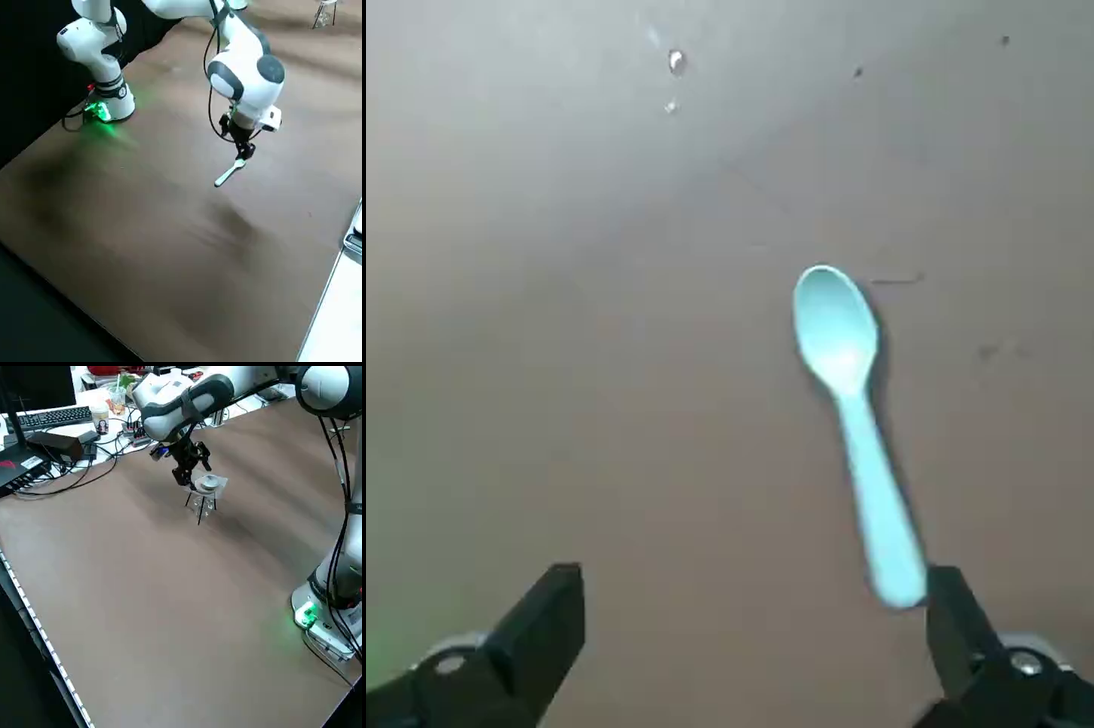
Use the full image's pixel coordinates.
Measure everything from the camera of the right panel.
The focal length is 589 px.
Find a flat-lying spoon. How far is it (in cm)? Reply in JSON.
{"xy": [855, 427], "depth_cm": 27.3}
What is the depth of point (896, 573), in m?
0.282
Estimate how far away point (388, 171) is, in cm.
32.2
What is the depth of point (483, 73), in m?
0.294
